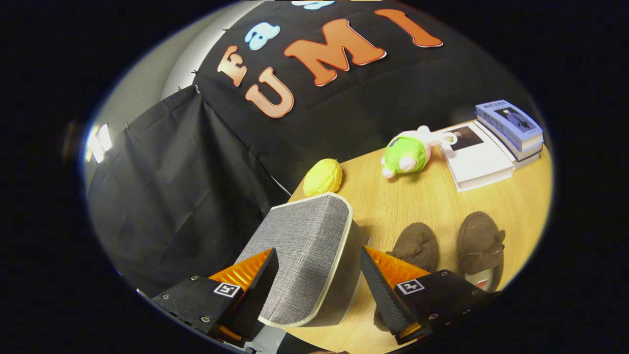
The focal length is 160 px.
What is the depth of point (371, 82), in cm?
50.9
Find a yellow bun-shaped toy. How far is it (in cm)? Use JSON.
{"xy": [322, 177], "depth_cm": 56.4}
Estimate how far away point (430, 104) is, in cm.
46.5
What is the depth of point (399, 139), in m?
0.371
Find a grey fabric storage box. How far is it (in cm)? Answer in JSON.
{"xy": [304, 245], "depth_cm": 20.6}
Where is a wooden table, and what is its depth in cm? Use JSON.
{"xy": [392, 196], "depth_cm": 40.3}
